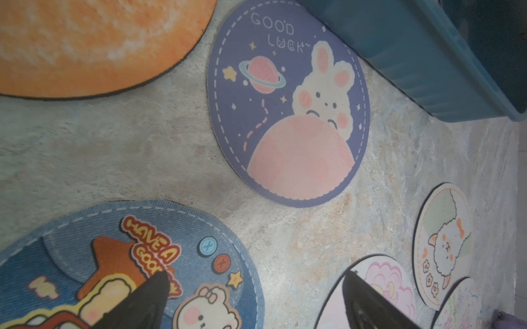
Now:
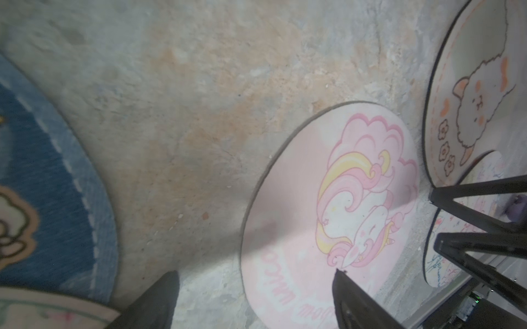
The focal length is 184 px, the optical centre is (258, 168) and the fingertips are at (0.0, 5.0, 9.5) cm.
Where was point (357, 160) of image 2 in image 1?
[375, 288]
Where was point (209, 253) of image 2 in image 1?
out of view
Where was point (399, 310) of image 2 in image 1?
out of view
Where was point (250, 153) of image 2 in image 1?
[320, 287]
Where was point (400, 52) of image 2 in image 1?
[394, 226]
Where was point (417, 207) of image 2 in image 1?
[416, 320]
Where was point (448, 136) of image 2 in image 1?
[430, 270]
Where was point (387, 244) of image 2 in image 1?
out of view
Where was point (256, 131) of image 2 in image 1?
[324, 275]
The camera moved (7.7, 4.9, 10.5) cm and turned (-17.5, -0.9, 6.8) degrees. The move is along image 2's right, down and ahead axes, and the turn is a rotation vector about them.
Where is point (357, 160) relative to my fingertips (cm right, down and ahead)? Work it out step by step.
Same point in image 1: (375, 288)
Lens distortion: small, but non-square pixels can throw off triangulation
Depth ≈ 13.0 cm
Right of the camera = (x − centre x) × depth ÷ focal length = (357 − 258) × 13.0 ÷ 184 = 7.0 cm
Down from the camera = (y − centre y) × depth ÷ focal length = (160 − 168) × 13.0 ÷ 184 = -0.6 cm
Offset = (right, down, depth) − fingertips = (7.0, -0.6, 13.0) − (0.0, 5.0, 9.5) = (7.0, -5.6, 3.5) cm
Between the fingers? no
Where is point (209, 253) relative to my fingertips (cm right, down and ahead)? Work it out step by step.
Same point in image 1: out of view, so can't triangulate
Depth ≈ 9.9 cm
Right of the camera ≈ -2.7 cm
Down from the camera ≈ 4.3 cm
Offset = (right, down, depth) − fingertips = (-2.7, 4.3, 9.9) − (0.0, 5.0, 9.5) = (-2.7, -0.7, 0.4) cm
Between the fingers? maybe
